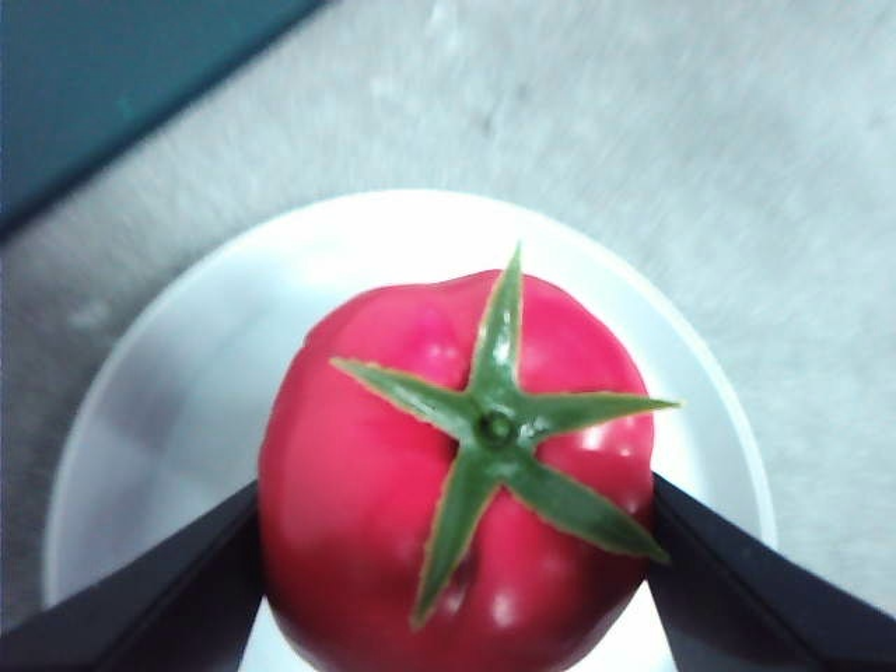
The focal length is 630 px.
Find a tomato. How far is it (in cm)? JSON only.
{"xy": [455, 479], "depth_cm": 10.0}
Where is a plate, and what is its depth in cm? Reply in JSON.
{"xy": [163, 441], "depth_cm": 17.1}
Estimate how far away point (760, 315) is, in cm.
23.5
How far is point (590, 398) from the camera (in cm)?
10.7
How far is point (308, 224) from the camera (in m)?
0.194
